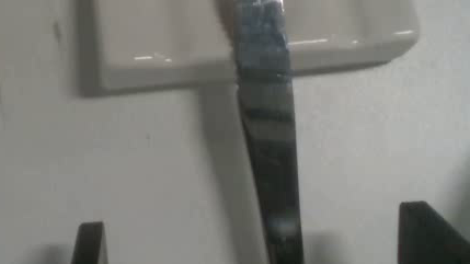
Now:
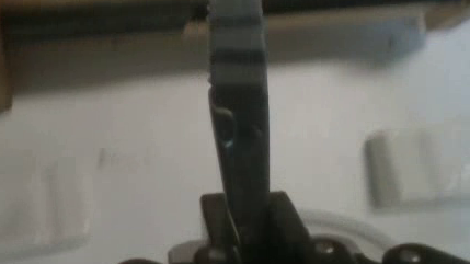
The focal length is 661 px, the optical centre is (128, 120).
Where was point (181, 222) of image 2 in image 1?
out of view
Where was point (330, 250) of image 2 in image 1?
on the gripper
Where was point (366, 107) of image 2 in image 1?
out of view
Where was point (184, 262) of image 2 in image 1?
on the gripper
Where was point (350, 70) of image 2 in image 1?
out of view
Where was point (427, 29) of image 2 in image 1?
out of view
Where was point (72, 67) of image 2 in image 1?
out of view
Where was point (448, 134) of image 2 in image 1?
out of view
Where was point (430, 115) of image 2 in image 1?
out of view
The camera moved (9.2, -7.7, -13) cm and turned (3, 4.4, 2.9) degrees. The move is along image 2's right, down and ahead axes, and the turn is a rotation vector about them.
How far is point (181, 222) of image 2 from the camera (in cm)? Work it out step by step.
In image 1: out of view, so can't triangulate
Depth by eye ≈ 37.0 cm
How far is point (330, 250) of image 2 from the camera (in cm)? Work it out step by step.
In image 1: it moves with the camera, so can't triangulate
Depth by eye ≈ 13.5 cm
